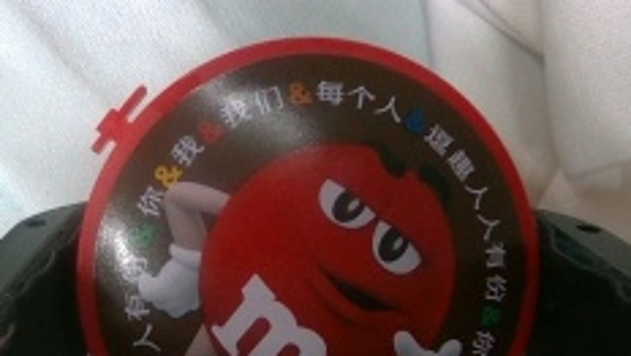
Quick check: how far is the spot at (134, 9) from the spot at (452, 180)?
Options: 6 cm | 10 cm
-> 10 cm
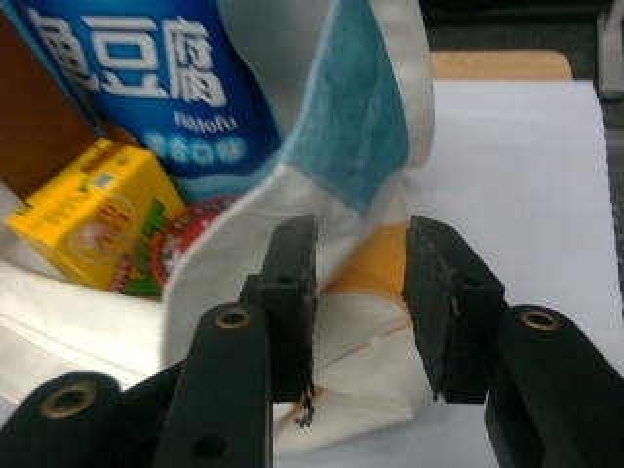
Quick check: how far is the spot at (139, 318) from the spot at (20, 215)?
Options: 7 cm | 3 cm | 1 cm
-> 7 cm
